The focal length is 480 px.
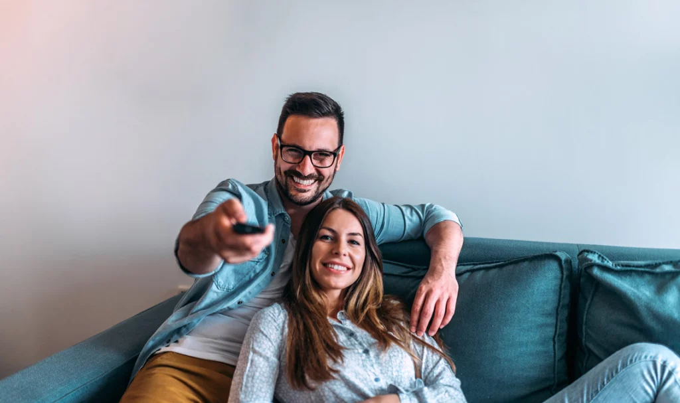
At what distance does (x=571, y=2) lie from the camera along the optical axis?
5.19 feet

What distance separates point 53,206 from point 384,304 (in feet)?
5.25

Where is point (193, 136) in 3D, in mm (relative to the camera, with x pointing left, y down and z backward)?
(589, -262, -1947)

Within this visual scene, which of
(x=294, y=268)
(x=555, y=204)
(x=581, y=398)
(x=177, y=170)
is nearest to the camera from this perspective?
(x=581, y=398)

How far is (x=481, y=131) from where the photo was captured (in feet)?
5.54

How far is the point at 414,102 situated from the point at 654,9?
798 mm

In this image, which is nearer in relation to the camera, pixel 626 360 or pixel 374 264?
pixel 626 360

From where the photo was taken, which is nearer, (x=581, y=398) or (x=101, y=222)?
(x=581, y=398)

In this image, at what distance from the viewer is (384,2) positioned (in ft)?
5.69

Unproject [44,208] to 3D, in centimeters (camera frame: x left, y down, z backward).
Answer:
(130, 3, -212)

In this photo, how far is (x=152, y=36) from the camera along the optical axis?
1.95 m

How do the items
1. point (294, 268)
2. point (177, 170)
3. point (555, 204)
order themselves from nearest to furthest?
point (294, 268), point (555, 204), point (177, 170)

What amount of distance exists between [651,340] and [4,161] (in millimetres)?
2485

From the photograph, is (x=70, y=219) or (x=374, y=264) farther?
(x=70, y=219)

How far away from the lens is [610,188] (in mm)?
1614

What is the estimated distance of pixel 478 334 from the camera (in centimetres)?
126

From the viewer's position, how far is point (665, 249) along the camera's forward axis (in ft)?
4.62

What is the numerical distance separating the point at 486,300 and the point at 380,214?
16.9 inches

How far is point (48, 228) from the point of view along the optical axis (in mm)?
2133

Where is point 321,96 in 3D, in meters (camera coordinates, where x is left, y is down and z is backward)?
(0.06, -0.33, -1.52)

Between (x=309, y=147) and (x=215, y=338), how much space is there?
616 millimetres

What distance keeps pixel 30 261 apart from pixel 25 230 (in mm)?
142

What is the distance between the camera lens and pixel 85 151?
81.0 inches
